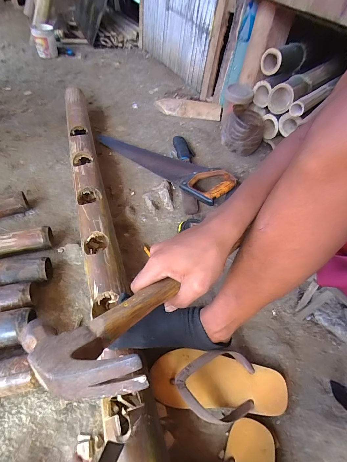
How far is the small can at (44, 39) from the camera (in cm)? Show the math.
Edges: (41, 23), (48, 59)
Real size ≈ 19.6 cm
Size in pixels = √((48 − 41)² + (59 − 23)²) = 37 px
Focal length ≈ 250 px
Depth = focal length × real size / size in pixels = 250 × 19.6 / 37 = 132.4 cm
